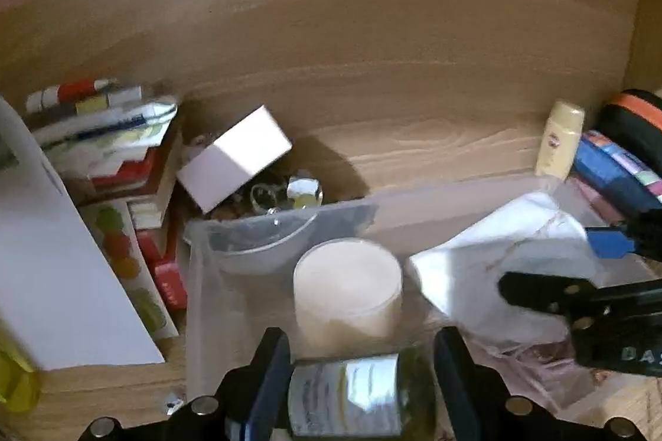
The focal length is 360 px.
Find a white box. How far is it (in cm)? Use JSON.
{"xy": [235, 159], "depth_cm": 20.9}
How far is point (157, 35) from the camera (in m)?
0.196
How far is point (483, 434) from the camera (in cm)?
6.9
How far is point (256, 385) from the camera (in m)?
0.084
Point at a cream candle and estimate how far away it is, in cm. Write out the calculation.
Pixel: (347, 291)
Endpoints: (294, 301), (402, 294)
Size in pixels = sqrt((402 - 294)^2 + (301 - 294)^2) = 108 px
True size ≈ 5.0 cm
Distance = focal length * true size / size in pixels = 360 * 5.0 / 108 = 16.7 cm
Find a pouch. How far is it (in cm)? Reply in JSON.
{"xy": [487, 271], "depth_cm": 19.0}
